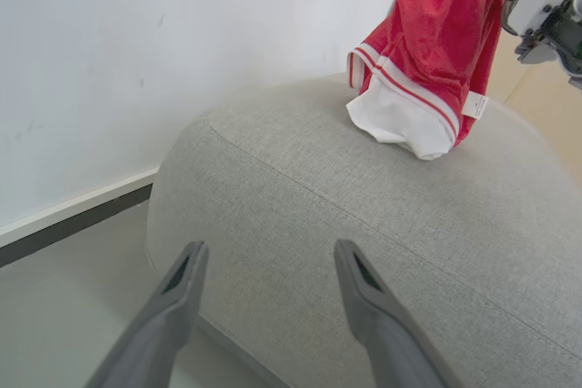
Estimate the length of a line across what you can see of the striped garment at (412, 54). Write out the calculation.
Actual size ≈ 12.5 cm
Opposite edges: (362, 42), (489, 74)
Apparent size = sqrt((489 - 362)^2 + (74 - 42)^2) = 131 px
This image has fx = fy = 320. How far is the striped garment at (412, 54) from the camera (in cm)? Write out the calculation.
Distance from the camera = focal length * actual size / apparent size = 320 * 12.5 / 131 = 30.5 cm
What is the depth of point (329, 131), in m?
0.337
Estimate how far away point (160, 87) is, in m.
0.559
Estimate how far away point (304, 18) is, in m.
0.816
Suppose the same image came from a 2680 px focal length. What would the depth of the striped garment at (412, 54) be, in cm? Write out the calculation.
Distance from the camera = focal length * actual size / apparent size = 2680 * 12.5 / 131 = 255.7 cm
